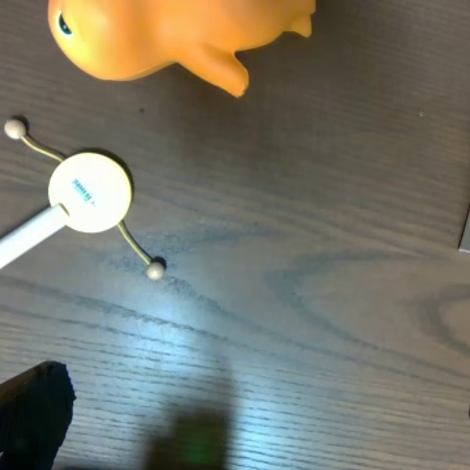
Input: How much up-down offset separates the yellow toy @ (122, 37) from the TCP's approach line in the tool frame? No need to be exact.
Output: The yellow toy @ (122, 37) is 69 mm up.
Input: Robot self-check: advance 400 mm in gripper direction; still short of the yellow toy @ (122, 37)?
Output: Nope
Input: How much left-right adjustment before the fingers are lined up with the yellow toy @ (122, 37)? No need to be exact.
Output: It's 71 mm to the left.
